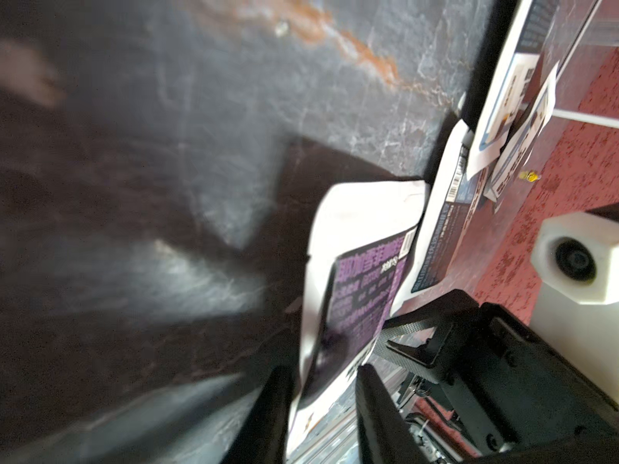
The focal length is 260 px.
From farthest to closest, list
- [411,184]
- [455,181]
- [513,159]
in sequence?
[513,159] → [455,181] → [411,184]

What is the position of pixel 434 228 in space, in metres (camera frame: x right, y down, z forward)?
(0.069, -0.002, 0.140)

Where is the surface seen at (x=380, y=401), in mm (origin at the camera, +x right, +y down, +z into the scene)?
(20, 45, 73)

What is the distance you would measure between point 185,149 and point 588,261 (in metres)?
0.16

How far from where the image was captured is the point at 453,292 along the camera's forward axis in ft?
0.62

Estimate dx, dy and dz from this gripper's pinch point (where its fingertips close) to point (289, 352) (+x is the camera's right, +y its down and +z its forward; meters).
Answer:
(-0.014, -0.005, 0.010)

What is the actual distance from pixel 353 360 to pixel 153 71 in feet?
0.40

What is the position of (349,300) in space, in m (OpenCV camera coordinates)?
(0.015, 0.024, 0.096)

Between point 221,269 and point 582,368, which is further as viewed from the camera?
point 582,368

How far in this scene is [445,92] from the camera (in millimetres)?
104

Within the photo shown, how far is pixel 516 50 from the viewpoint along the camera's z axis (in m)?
0.10

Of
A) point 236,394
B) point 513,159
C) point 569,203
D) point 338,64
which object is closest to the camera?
point 338,64

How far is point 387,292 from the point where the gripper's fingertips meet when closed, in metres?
0.05

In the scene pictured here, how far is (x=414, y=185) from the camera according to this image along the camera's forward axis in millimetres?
116

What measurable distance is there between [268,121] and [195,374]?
6.5cm

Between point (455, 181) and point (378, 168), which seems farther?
point (455, 181)

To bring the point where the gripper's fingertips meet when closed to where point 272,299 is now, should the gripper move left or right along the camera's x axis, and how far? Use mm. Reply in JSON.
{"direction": "left", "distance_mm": 17}

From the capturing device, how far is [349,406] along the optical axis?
0.21m

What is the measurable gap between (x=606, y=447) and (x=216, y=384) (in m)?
0.15

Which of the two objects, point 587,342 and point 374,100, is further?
point 587,342

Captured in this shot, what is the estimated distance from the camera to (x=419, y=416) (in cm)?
72.7

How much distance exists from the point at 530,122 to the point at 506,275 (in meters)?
0.59

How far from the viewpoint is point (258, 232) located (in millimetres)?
68

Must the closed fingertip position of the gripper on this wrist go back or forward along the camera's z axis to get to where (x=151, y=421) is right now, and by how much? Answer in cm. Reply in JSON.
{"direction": "back", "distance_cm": 2.5}

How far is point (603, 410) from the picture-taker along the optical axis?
11.1cm

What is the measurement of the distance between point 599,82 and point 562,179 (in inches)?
8.84

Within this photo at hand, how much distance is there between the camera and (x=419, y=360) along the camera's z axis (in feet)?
0.61
